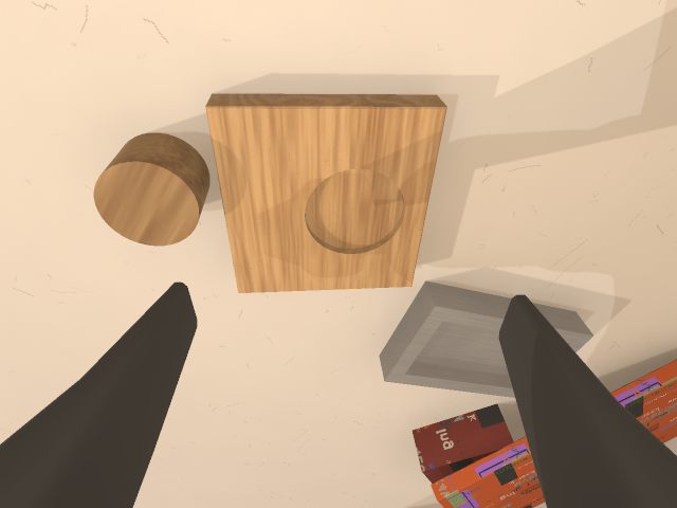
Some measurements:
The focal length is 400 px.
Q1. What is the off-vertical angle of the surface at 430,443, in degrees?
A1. 0

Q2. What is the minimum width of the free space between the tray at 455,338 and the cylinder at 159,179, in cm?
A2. 10.0

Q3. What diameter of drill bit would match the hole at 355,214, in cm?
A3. 3.5

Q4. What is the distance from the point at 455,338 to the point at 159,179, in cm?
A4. 14.9

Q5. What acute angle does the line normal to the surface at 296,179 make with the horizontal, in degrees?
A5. 90

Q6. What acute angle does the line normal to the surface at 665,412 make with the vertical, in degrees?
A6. 10

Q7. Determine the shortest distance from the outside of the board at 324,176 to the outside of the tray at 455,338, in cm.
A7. 1.3

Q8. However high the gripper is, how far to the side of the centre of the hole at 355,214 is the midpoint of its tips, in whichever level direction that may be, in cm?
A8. 0.9

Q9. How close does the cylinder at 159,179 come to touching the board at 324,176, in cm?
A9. 0.5

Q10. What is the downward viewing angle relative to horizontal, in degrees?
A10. 51

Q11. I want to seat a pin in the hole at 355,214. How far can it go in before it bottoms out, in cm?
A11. 0.3

